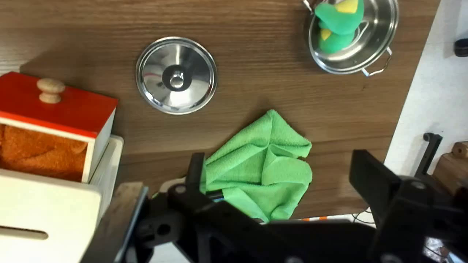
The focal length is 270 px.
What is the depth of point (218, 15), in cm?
29.2
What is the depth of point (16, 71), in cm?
29.8
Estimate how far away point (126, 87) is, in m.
0.32
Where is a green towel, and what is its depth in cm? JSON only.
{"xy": [256, 169], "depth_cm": 40.4}
